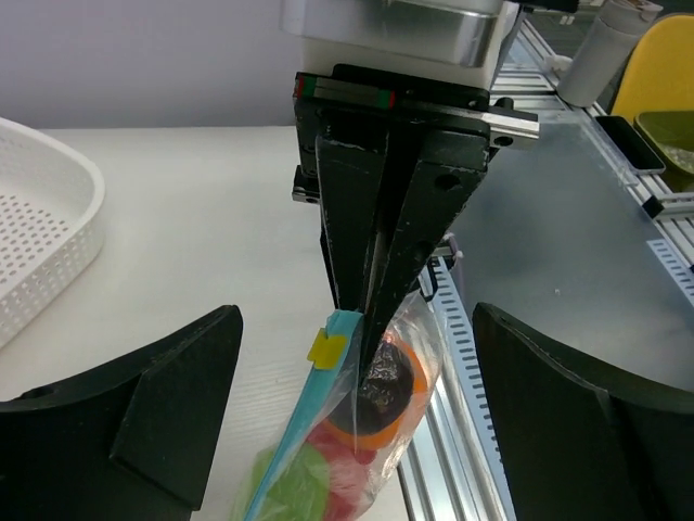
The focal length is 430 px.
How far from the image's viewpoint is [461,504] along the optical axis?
0.401 meters

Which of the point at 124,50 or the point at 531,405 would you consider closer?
the point at 531,405

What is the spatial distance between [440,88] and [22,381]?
46.5 cm

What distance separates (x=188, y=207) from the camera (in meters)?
0.549

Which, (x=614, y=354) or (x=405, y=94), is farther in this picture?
(x=614, y=354)

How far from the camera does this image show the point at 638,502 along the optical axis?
6.5 centimetres

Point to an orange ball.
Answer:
(369,437)

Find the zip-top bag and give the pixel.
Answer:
(410, 326)

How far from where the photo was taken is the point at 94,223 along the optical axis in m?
0.438

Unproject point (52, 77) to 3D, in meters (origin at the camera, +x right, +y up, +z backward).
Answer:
(-0.412, 0.252, -0.575)

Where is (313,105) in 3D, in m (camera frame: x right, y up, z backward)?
(-0.012, 0.048, -0.130)

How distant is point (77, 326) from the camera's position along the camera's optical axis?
0.437 meters

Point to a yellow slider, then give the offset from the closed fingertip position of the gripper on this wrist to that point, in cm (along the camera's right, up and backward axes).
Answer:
[326, 347], offset (-1.1, -1.5, -1.8)

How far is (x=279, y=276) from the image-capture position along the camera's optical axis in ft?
1.681

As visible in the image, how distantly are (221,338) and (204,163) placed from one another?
1.725 feet

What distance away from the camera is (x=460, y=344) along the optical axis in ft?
1.635

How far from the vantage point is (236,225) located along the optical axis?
54.6 cm

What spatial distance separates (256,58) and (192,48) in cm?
8.9

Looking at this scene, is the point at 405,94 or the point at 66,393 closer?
the point at 66,393

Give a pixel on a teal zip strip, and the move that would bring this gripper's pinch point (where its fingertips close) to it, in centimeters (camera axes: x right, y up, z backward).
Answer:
(309,418), offset (-1.8, -4.3, -1.8)

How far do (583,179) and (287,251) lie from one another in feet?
1.723
